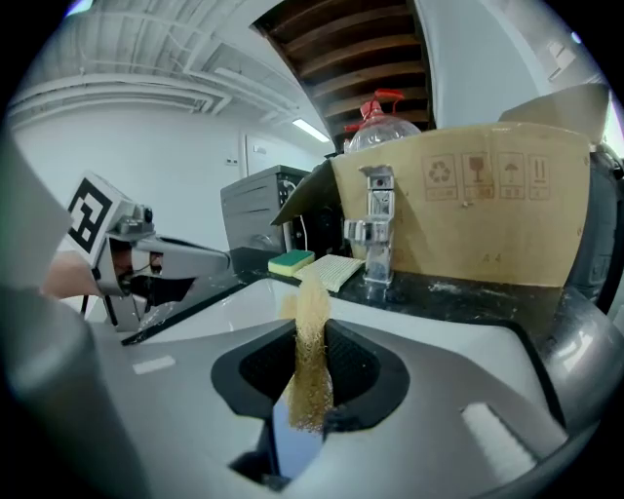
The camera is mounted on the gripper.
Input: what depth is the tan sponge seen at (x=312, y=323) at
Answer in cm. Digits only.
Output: 9.1
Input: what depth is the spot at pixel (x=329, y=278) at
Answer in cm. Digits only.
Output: 22.8
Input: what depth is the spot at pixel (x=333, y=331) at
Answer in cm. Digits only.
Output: 8.3
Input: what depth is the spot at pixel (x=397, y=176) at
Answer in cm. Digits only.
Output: 20.5
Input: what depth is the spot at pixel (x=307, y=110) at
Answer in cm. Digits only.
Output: 217.7
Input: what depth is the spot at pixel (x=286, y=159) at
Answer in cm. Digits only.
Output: 280.1
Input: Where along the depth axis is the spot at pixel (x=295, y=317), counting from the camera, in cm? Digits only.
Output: 9.6
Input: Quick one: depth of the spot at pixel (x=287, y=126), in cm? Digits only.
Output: 255.8
